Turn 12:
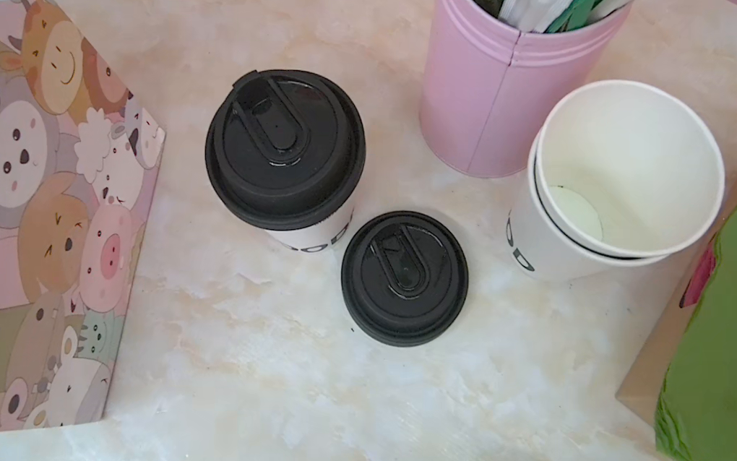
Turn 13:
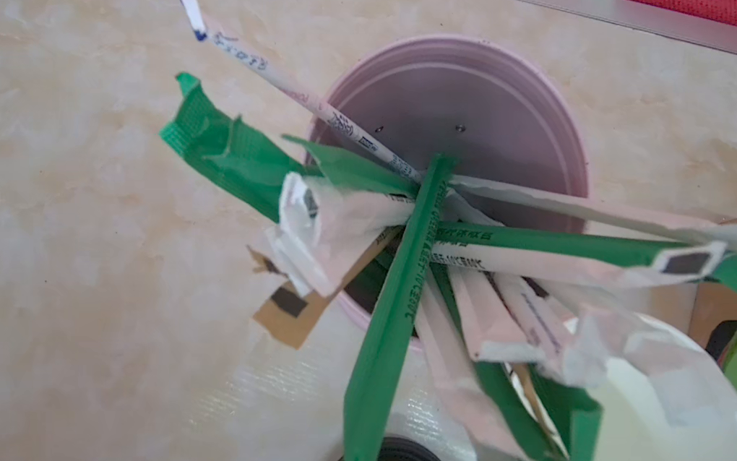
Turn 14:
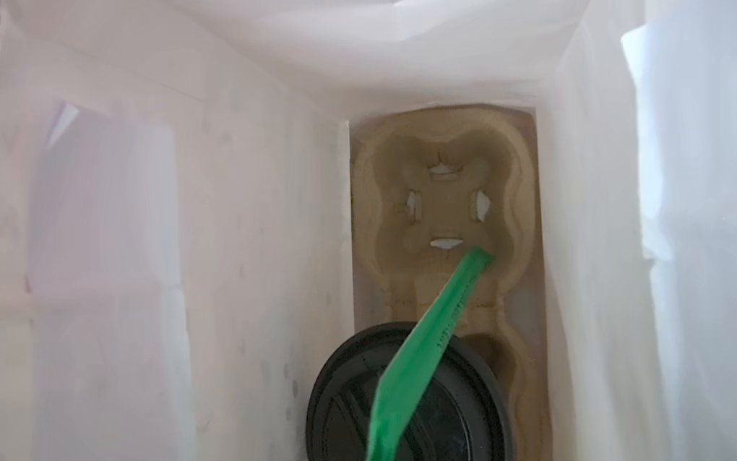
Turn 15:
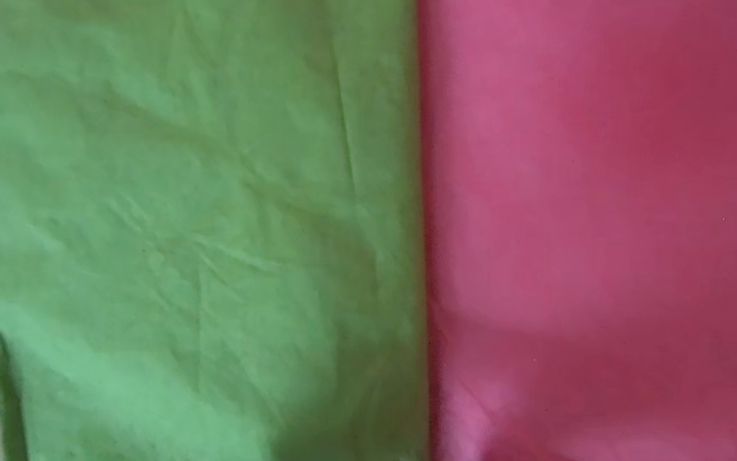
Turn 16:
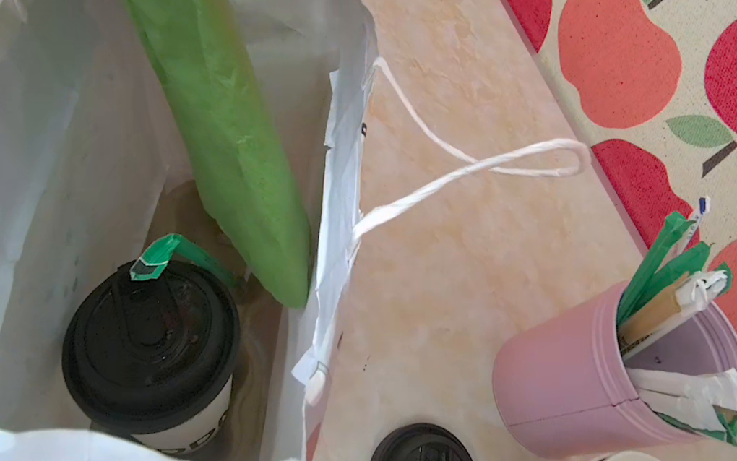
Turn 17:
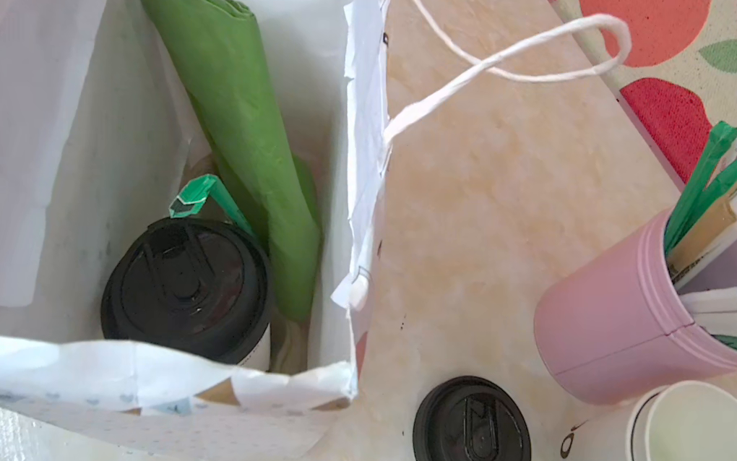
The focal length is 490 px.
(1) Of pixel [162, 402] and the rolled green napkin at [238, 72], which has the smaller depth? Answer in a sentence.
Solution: In the depth comparison of pixel [162, 402] and the rolled green napkin at [238, 72], the closer one is pixel [162, 402].
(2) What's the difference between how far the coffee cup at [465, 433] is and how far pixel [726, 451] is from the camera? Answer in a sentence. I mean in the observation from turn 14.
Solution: The difference in camera distance, the coffee cup at [465, 433] minus pixel [726, 451], is 4.0 in.
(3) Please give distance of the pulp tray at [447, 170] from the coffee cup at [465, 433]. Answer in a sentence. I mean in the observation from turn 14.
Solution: As the crow flies, the pulp tray at [447, 170] to the coffee cup at [465, 433] is 6.3 in.
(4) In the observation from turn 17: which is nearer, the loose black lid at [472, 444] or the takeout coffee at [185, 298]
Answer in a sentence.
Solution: Between the loose black lid at [472, 444] and the takeout coffee at [185, 298], the one closer to the camera is the takeout coffee.
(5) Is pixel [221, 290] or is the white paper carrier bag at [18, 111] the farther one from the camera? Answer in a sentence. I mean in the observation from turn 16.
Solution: Between pixel [221, 290] and the white paper carrier bag at [18, 111], the more distant from the lens is pixel [221, 290].
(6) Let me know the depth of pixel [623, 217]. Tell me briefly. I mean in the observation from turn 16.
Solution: The depth of pixel [623, 217] is 23.2 in.
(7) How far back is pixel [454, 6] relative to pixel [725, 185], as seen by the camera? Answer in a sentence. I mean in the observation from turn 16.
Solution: The offset in depth of pixel [454, 6] relative to pixel [725, 185] is 5.5 in.
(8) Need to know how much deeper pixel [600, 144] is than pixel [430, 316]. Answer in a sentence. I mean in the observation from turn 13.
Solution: Subtracting the depth of pixel [430, 316] from that of pixel [600, 144] gives 8.4 in.
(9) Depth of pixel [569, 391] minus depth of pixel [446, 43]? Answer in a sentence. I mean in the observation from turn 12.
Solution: Behind pixel [446, 43], at a greater camera distance, sits pixel [569, 391], by 2.3 in.
